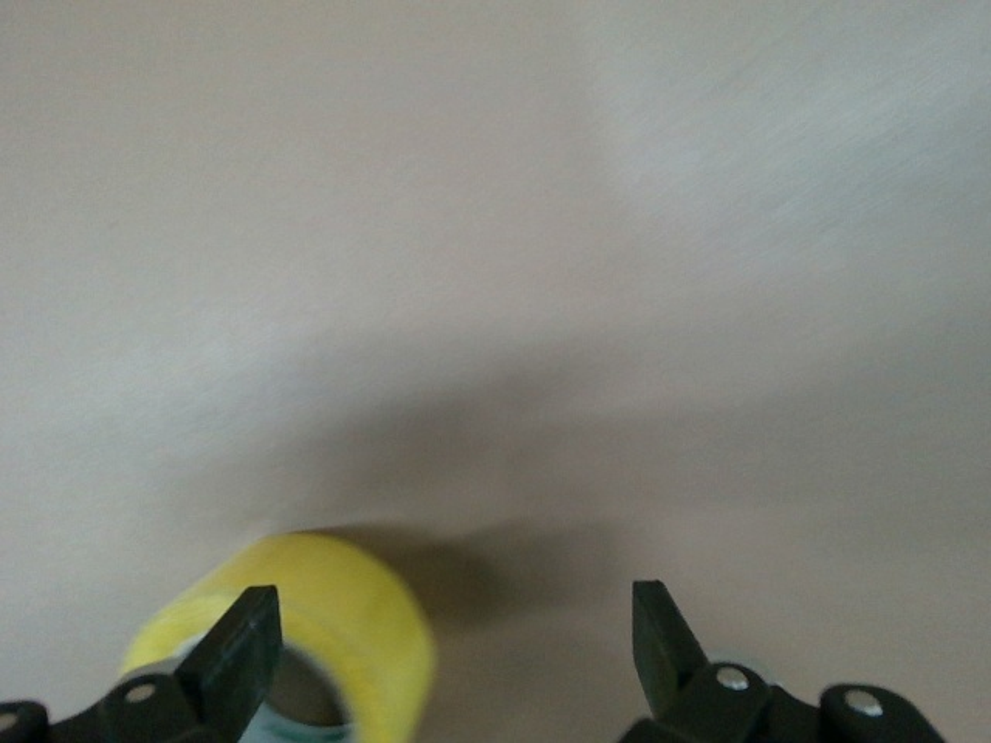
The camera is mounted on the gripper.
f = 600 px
How far apart sideways are the gripper tips and the roll at (302, 627), and in what direction? A rough figure will do. Don't use digits.
six centimetres to the left
At what distance from the camera does the roll at (302, 627) appear? A rough figure will do. Don't use digits.
twenty-one centimetres
tell me up or down in the wrist image to point at the roll at (302, 627)
down
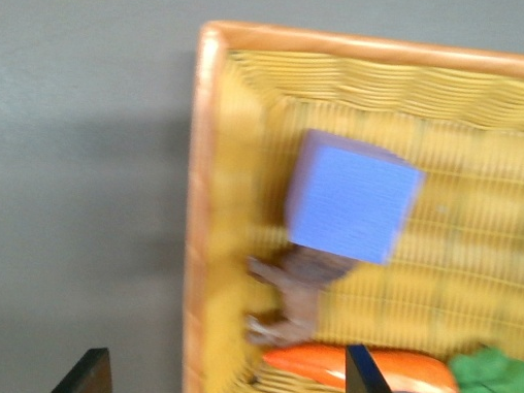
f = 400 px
How far apart sideways are the gripper tips and the purple cube at (352, 197), and in what direction? A rough figure will do. Don't use digits.
seven centimetres to the right
At what distance from the camera does the purple cube at (352, 197) appear? A rough figure will do. Don't use digits.
twenty-three centimetres
tell me up or down in the wrist image to point at the purple cube at (352, 197)
up
